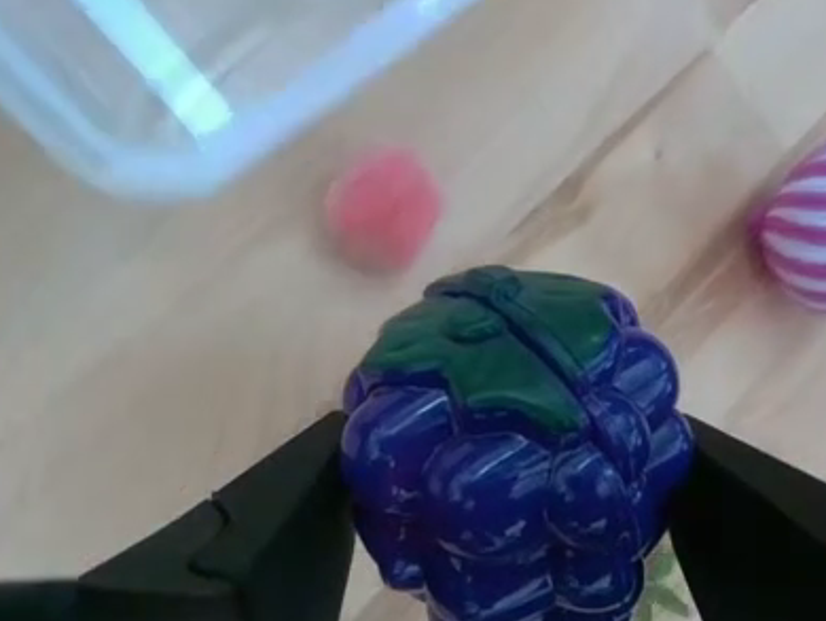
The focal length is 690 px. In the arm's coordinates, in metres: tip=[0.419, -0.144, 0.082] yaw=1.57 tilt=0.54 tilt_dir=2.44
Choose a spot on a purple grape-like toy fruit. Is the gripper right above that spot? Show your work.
Purple grape-like toy fruit: at (513, 463)
Spot straight below the gripper: (520, 449)
Error right in the picture ≈ -0.017 m
Error up in the picture ≈ 0.003 m
Picture right, in the arm's axes = (cos(yaw), sin(yaw)) = (cos(1.57), sin(1.57)) = (0.001, 1.000)
Picture up, in the arm's axes = (-sin(yaw), cos(yaw)) = (-1.000, 0.001)
Move = error right × picture right + error up × picture up = -0.017 × (0.001, 1.000) + 0.003 × (-1.000, 0.001) = (-0.003, -0.017) m
New position = tip + move = (0.419, -0.144) + (-0.003, -0.017) = (0.416, -0.161) m
Length of the move = √((-0.003)² + (-0.017)²) = 0.017 m
Lined up (within 0.02 m)? 0.017 < 0.02, so yes
